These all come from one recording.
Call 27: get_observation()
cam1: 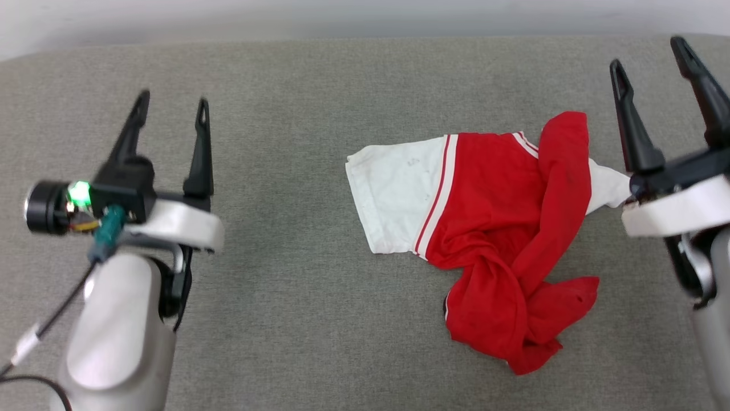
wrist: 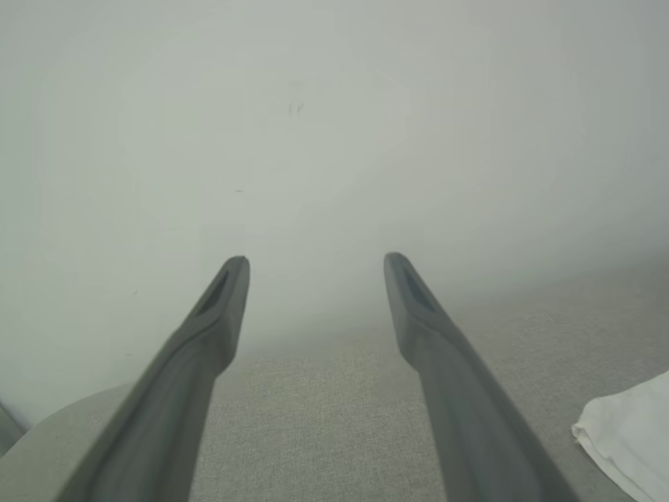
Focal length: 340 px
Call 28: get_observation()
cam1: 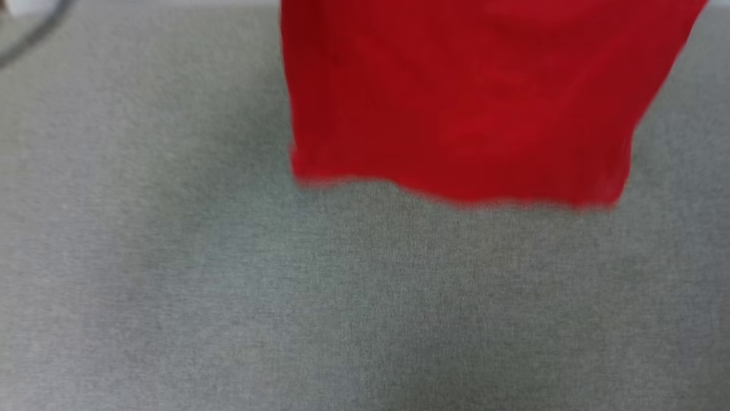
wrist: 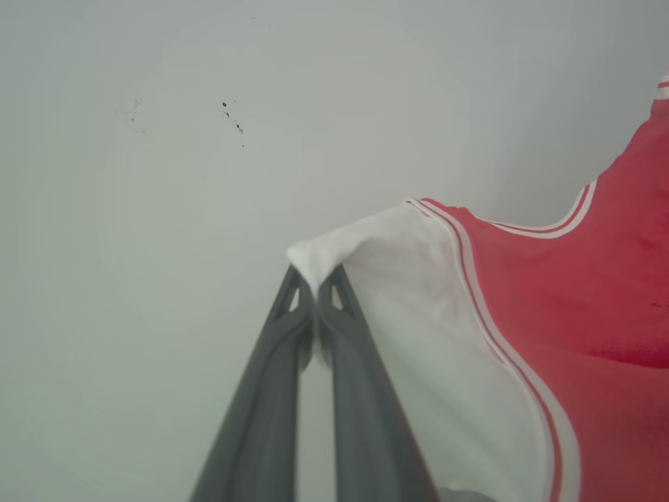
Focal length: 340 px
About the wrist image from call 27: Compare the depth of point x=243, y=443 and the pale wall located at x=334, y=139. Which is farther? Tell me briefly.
Probably the pale wall located at x=334, y=139.
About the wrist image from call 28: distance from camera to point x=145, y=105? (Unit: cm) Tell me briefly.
Point x=145, y=105 sits about 32.9 centimeters away.
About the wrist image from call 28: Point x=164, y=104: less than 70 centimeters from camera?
Yes.
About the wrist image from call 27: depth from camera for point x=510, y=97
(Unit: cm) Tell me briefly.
It's roughly 47.5 centimeters from the lens.
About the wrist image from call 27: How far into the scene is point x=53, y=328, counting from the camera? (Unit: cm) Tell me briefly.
Point x=53, y=328 sits about 55.1 centimeters away.
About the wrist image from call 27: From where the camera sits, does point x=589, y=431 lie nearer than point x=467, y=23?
Yes.
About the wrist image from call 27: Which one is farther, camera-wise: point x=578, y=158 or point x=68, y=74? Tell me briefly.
I'd go with point x=578, y=158.
